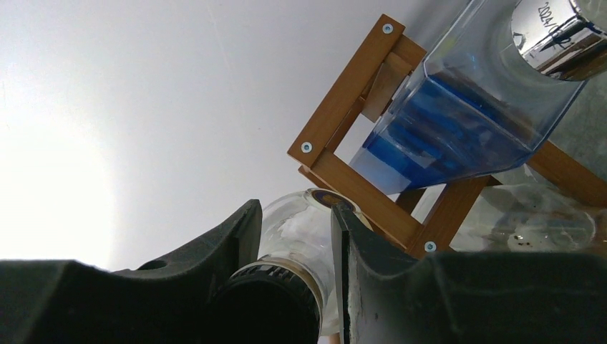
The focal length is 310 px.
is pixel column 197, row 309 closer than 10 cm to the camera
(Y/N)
Y

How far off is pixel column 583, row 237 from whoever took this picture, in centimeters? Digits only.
20.2

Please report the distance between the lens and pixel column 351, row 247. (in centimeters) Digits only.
9.0

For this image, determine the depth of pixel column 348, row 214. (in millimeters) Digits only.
122

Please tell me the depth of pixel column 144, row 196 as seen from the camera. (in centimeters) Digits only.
47.9

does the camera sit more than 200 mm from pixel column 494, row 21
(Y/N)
N

